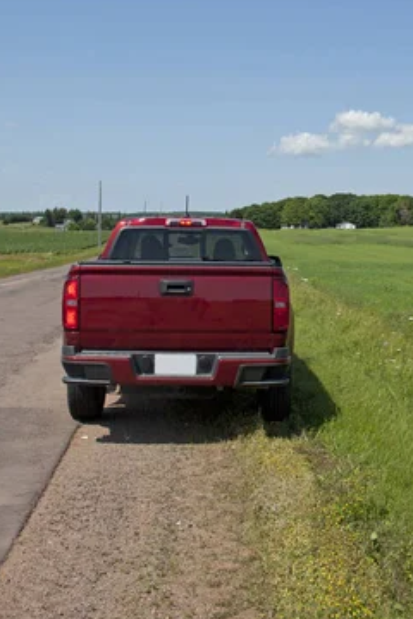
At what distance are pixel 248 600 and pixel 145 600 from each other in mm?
476

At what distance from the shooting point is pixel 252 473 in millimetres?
6042

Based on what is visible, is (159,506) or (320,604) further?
(159,506)

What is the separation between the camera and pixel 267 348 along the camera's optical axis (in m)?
6.96

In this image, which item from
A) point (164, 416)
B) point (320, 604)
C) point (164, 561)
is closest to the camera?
point (320, 604)

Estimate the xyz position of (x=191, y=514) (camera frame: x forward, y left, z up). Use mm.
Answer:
(5233, 87, -1248)

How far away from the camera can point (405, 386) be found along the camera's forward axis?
9330mm

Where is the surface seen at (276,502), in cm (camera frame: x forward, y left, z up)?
(520, -42, -117)

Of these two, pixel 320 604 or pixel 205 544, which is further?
pixel 205 544

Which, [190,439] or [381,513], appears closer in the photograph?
[381,513]

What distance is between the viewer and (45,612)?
390cm

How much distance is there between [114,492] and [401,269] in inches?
1380

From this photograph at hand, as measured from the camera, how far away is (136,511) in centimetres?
533

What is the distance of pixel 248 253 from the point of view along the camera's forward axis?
29.1 feet

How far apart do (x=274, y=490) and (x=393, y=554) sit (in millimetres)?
1339

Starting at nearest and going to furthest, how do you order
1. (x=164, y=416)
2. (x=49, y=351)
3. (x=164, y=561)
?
(x=164, y=561) < (x=164, y=416) < (x=49, y=351)

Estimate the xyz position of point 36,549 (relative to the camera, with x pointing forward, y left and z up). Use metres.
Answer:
(4.70, 0.91, -1.29)

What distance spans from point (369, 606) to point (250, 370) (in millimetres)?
3339

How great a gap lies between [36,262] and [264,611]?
5056 cm

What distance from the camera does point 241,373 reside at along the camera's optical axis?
6918mm

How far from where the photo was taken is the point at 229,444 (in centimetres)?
707

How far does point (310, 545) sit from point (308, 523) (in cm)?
34

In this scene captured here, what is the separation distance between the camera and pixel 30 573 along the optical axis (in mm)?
4366
